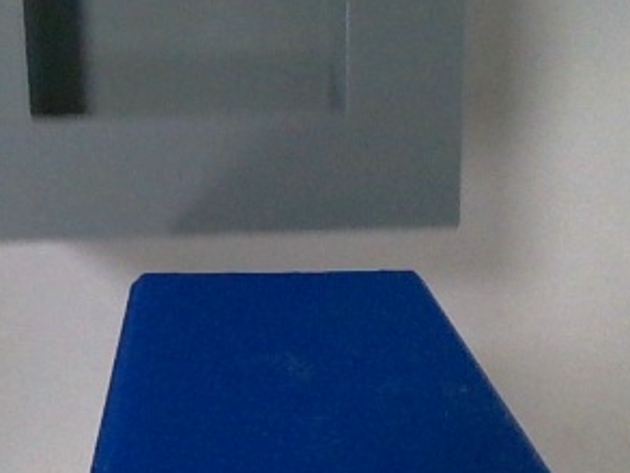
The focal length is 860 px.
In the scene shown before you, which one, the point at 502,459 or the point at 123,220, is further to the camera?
the point at 123,220

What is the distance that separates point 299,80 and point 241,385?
3.04 inches

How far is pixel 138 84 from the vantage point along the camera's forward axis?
0.150 metres

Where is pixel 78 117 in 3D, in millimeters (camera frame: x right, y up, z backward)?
(-39, 20, -142)

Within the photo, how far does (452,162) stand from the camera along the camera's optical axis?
15.4 centimetres

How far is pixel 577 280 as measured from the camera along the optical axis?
0.827 feet

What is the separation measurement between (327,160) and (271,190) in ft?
0.035

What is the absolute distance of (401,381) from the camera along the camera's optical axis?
0.313ft

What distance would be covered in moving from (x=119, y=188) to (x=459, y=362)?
0.067 m

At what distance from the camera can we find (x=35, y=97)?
0.463ft

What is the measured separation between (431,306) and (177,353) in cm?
3.8

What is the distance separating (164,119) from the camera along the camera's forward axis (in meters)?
0.142

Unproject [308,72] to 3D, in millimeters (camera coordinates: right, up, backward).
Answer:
(-2, 29, -156)

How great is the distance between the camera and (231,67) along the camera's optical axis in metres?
0.154

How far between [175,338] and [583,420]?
18.6 centimetres

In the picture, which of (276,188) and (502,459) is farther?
(276,188)

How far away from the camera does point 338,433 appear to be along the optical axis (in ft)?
0.276

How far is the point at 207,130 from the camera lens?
0.144 meters

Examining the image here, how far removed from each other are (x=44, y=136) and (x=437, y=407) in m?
0.082

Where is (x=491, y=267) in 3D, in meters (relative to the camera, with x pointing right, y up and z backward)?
(0.048, -0.009, -0.246)
